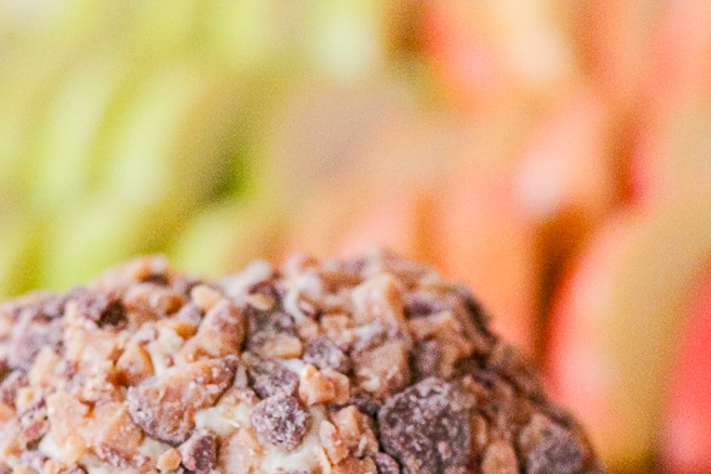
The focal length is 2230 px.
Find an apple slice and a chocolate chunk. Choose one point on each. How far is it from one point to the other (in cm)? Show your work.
Apple slice: pixel (632, 318), depth ≈ 51.4 cm
Chocolate chunk: pixel (427, 434), depth ≈ 34.1 cm
Gap in the image plane ≈ 6.4 cm
Depth gap = 51.4 − 34.1 = 17.3 cm
Straight-line distance = √(gap in the image plane² + depth gap²) = √(6.4² + 17.3²) = 18.4 cm
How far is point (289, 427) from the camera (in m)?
0.337
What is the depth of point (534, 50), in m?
0.584
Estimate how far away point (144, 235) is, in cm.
55.4
